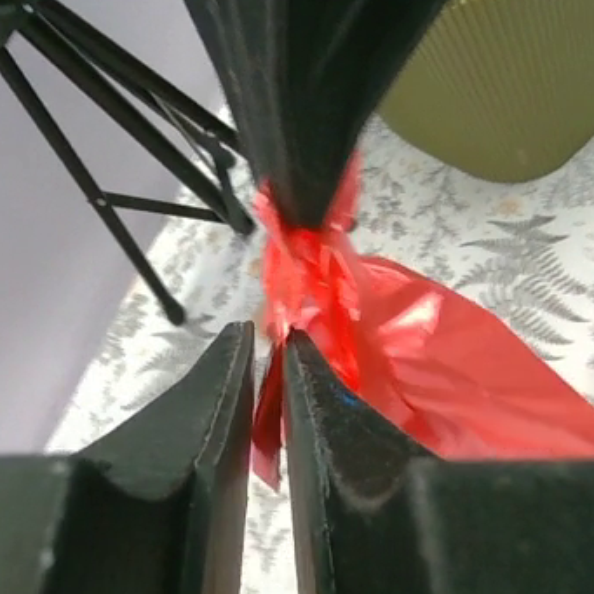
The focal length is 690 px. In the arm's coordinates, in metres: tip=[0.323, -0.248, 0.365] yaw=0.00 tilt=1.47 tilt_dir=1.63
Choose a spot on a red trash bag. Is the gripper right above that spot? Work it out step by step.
Red trash bag: at (420, 352)
Going straight down, the gripper lands at: (561, 567)
Gap right in the image: about 0.022 m, ignoring height (the point only appears left of the landing spot because of the viewpoint)
Gap up in the image: about 0.009 m
Image right, in the arm's axes = (cos(yaw), sin(yaw)) = (cos(0.00), sin(0.00)) = (1.000, 0.000)
Image up, in the arm's axes = (-sin(yaw), cos(yaw)) = (0.000, 1.000)
Move = gap right * image right + gap up * image up = 0.022 * (1.000, 0.000) + 0.009 * (0.000, 1.000) = (0.022, 0.009) m
Goal = tip + move = (0.323, -0.248) + (0.022, 0.009) = (0.345, -0.239) m
Distance to move = sqrt(0.022^2 + 0.009^2) = 0.024 m
Lined up (within 0.02 m)? 0.024 >= 0.02, so no
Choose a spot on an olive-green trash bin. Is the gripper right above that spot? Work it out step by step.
Olive-green trash bin: at (549, 33)
Going straight down, the gripper lands at: (561, 567)
Gap right in the image: about 0.078 m
Gap up in the image: about 0.275 m
Image right, in the arm's axes = (cos(yaw), sin(yaw)) = (cos(0.00), sin(0.00)) = (1.000, 0.000)
Image up, in the arm's axes = (-sin(yaw), cos(yaw)) = (0.000, 1.000)
Move = gap right * image right + gap up * image up = 0.078 * (1.000, 0.000) + 0.275 * (0.000, 1.000) = (0.078, 0.275) m
Goal = tip + move = (0.323, -0.248) + (0.078, 0.275) = (0.401, 0.027) m
Distance to move = sqrt(0.078^2 + 0.275^2) = 0.286 m
Lined up (within 0.02 m)? 0.286 >= 0.02, so no
